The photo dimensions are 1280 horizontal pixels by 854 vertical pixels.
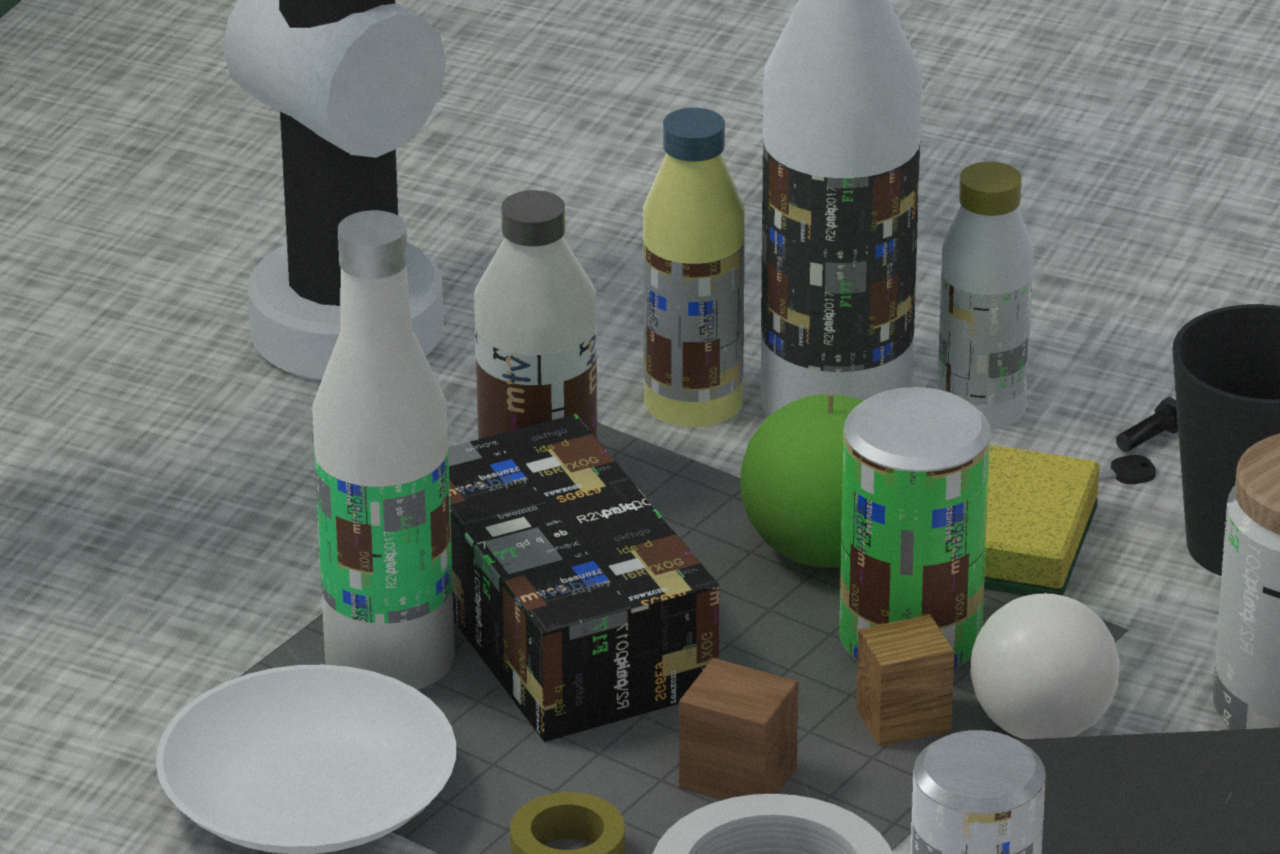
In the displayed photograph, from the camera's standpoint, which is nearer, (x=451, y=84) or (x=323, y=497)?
(x=323, y=497)

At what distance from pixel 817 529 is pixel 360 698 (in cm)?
23.3

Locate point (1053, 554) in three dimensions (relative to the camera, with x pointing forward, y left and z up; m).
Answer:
(2.244, -0.193, -0.060)

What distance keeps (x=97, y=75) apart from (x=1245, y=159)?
0.640m

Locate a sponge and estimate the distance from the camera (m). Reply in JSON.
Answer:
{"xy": [1036, 519], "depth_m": 2.267}

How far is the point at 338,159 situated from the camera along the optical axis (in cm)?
236.8

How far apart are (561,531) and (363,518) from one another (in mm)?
103

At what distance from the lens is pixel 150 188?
2583 millimetres

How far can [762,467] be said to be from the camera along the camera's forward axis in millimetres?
2248

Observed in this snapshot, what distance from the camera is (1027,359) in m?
2.377

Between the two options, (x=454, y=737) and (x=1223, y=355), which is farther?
(x=1223, y=355)

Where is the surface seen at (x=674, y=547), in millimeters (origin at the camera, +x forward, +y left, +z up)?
(2187, -16, -55)

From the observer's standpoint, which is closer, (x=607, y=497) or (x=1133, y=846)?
(x=1133, y=846)

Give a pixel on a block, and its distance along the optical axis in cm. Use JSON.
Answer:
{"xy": [737, 732], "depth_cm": 210.6}

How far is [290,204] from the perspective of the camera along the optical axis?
94.46 inches

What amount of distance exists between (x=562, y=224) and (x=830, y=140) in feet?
0.450

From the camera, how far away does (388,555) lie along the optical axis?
215.6 centimetres

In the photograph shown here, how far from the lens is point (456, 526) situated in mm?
2207

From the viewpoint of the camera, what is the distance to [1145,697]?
219.5 cm
